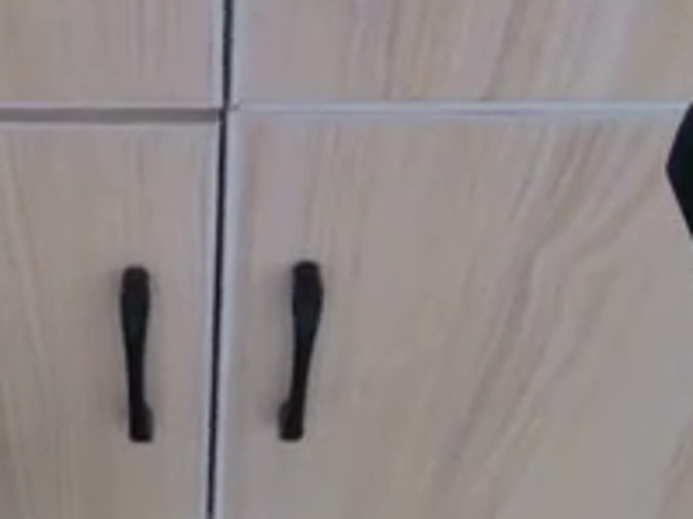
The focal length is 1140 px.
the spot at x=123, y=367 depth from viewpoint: 23.6 inches
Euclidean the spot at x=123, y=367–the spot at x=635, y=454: 12.8 inches
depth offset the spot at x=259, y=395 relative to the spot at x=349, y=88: 7.6 inches
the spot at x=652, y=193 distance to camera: 20.7 inches
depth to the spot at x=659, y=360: 25.9 inches
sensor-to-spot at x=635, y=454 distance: 28.9 inches
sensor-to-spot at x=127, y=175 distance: 18.4 inches
